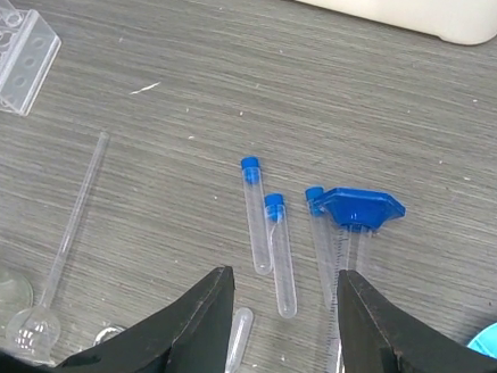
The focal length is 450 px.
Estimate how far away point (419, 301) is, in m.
0.291
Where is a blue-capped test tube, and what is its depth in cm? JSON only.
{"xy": [249, 164], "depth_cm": 31.9}
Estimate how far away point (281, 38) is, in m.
0.361
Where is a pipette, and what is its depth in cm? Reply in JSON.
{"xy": [32, 329], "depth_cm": 28.5}
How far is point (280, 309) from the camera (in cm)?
29.5
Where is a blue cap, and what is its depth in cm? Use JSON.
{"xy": [356, 208], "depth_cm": 26.8}
